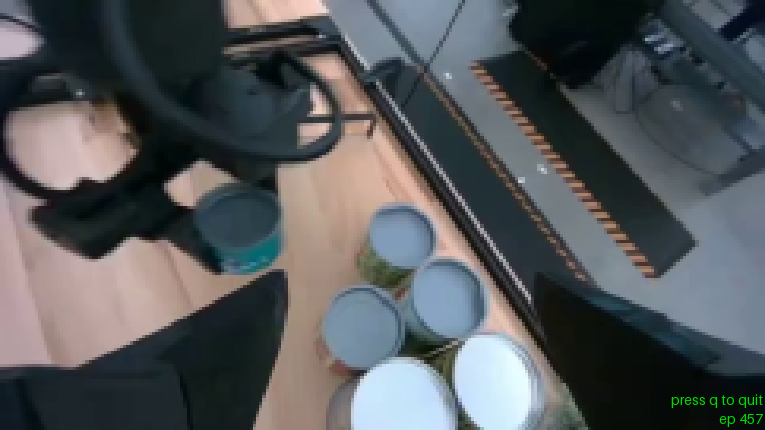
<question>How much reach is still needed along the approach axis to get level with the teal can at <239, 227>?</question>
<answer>16.3 cm</answer>
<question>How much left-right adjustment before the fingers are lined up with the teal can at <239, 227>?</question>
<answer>Left 11.2 cm</answer>
